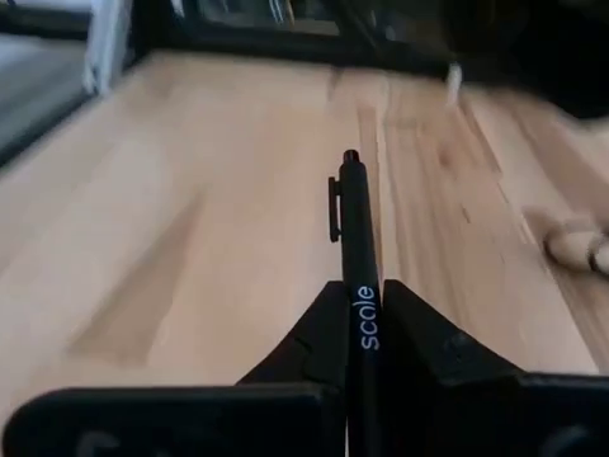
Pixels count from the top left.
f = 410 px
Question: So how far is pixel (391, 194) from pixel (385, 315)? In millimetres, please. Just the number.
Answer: 176

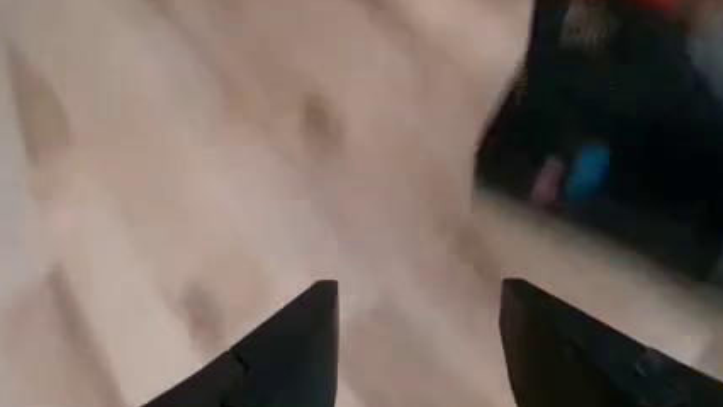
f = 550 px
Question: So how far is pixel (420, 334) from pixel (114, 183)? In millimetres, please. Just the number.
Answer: 199

